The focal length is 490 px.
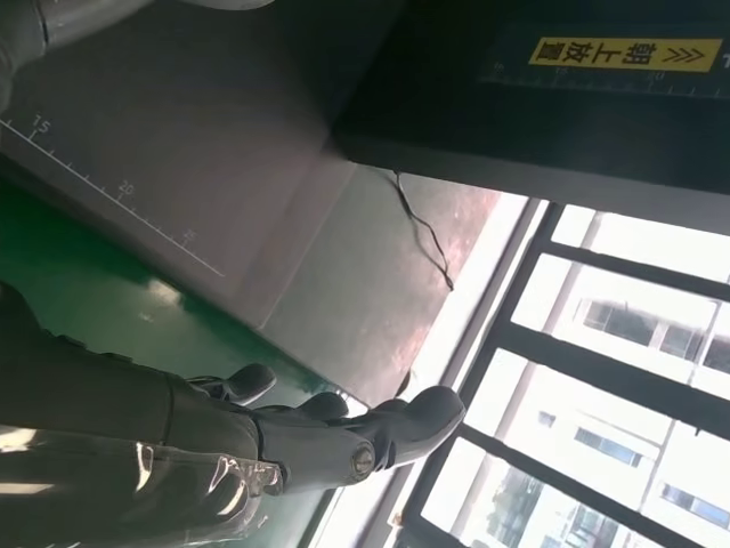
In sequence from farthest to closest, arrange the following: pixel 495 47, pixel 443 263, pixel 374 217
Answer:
pixel 443 263, pixel 374 217, pixel 495 47

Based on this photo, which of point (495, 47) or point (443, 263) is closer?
point (495, 47)

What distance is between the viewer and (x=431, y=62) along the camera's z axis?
32.8 centimetres

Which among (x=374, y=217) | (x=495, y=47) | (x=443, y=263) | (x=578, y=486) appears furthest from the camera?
(x=578, y=486)

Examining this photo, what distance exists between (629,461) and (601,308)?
2.343 feet

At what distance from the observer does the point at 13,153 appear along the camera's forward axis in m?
0.19

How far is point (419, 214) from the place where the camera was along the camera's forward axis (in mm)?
534

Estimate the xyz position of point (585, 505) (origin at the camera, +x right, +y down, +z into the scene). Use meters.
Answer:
(0.920, 0.968, 2.102)

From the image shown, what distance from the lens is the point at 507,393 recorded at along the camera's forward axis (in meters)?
2.44

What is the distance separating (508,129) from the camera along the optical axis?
278mm

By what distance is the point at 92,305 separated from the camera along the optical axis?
290 mm

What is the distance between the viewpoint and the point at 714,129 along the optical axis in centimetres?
22.8

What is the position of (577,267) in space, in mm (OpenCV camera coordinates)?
(1094, -31, 2622)

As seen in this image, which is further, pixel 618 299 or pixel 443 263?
pixel 618 299

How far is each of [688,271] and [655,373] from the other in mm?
554

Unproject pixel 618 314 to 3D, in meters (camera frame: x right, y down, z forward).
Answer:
(1.211, 0.195, 2.437)

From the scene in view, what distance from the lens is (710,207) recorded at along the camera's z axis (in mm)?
227

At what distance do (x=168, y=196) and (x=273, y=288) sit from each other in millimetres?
106

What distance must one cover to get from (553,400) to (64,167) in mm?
2454

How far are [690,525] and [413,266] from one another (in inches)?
81.72

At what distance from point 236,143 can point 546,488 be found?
2.33m

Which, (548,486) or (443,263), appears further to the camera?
(548,486)

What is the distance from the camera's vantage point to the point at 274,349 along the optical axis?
440 millimetres
